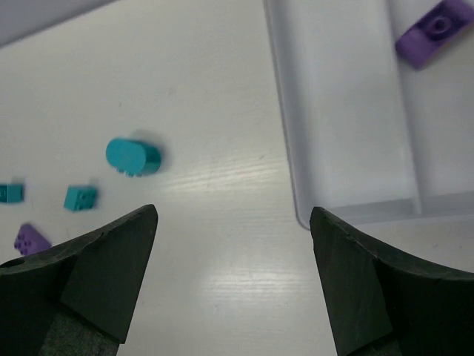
- If the camera had to face away from the purple lego @ (452,16), which way would it rotate, left or right?
- left
- Fill the blank with left or right so the sentence is incorrect for the camera view: 'The gripper is not to the ___ of the purple lego @ (452,16).'
- left
